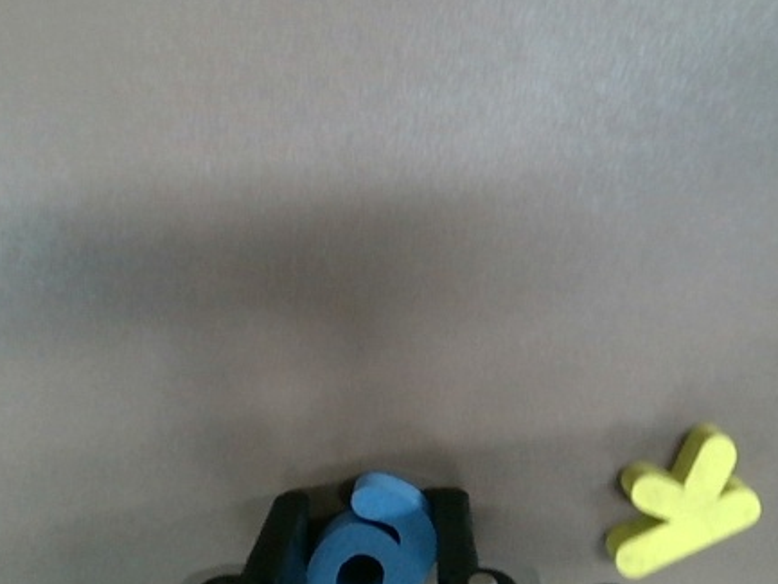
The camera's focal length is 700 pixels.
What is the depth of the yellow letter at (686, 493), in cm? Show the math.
Physical span ≈ 2.9 cm
Edges: (609, 530), (731, 473)
Span in the image = √((731 − 609)² + (530 − 473)²) = 135 px
Depth = focal length × physical span / span in the image = 700 × 2.9 / 135 = 15.0 cm
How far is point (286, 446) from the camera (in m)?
0.15
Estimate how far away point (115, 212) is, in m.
0.15
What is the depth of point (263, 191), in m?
0.14
